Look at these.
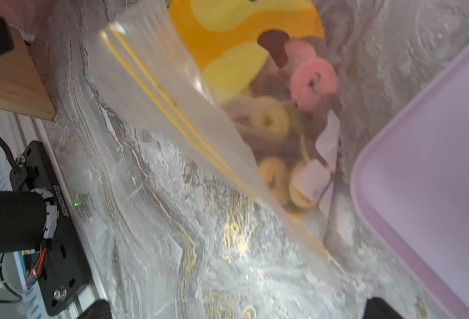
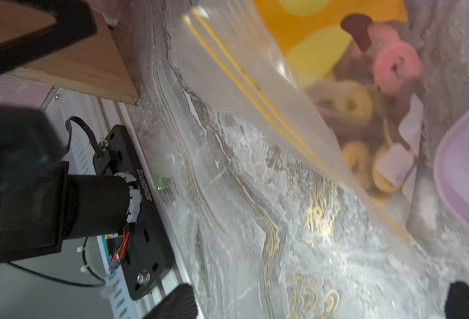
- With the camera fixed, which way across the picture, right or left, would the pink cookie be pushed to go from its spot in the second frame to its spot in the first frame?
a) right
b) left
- b
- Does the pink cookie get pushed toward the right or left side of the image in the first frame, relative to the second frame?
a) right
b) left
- b
